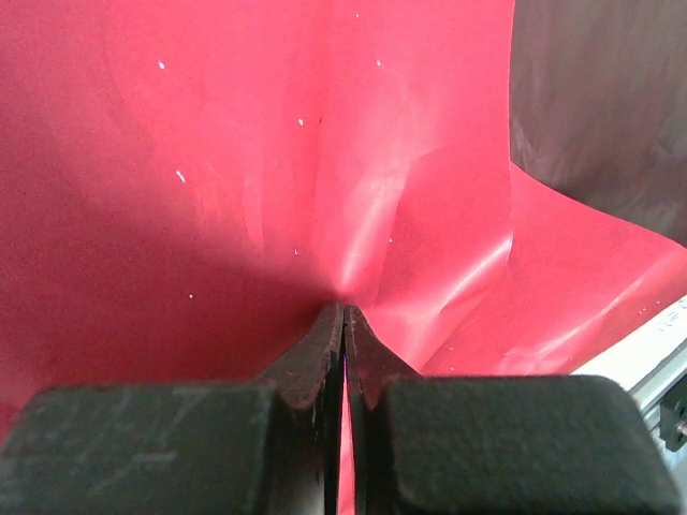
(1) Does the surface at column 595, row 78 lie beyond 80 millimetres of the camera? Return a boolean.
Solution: True
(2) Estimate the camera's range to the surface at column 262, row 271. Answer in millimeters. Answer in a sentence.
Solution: I'd say 132 millimetres.
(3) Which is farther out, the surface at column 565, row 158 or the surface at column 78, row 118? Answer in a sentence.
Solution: My answer is the surface at column 565, row 158.
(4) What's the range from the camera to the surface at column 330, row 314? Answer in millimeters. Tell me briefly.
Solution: Roughly 130 millimetres.
